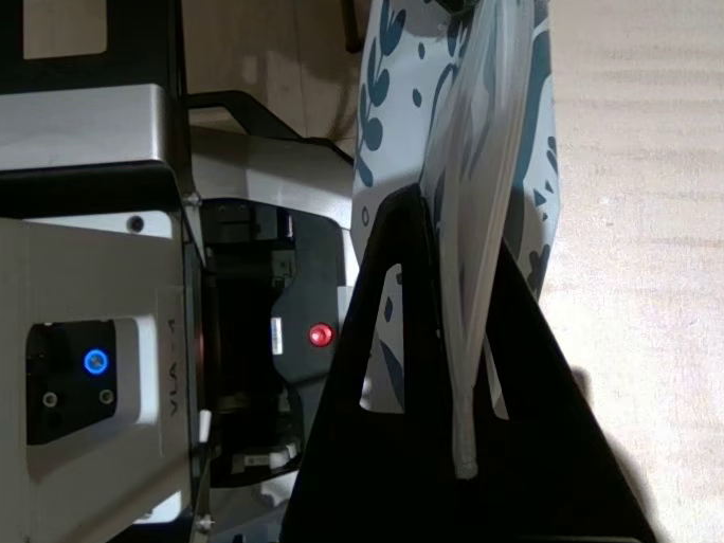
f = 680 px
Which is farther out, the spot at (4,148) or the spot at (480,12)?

The spot at (4,148).

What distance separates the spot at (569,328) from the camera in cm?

25.1 cm.

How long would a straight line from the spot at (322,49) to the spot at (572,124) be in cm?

86.5 cm.

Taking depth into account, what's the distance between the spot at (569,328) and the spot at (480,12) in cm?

18.5 cm.

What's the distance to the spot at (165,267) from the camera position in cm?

43.3 cm.

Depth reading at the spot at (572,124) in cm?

25.4 cm.

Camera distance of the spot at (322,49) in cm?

105.6 cm.

